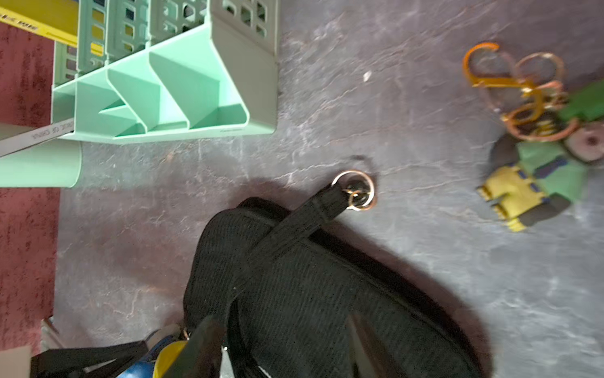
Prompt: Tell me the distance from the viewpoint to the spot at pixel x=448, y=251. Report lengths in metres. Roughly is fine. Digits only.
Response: 0.20

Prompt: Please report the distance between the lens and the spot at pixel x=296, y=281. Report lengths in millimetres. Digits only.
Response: 224

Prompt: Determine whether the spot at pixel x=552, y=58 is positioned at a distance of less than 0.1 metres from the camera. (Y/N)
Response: N

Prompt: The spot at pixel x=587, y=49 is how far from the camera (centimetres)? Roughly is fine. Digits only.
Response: 17

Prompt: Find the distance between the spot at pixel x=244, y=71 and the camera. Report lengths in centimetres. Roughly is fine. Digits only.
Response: 22

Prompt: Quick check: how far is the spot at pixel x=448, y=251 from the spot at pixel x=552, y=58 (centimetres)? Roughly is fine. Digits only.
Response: 13

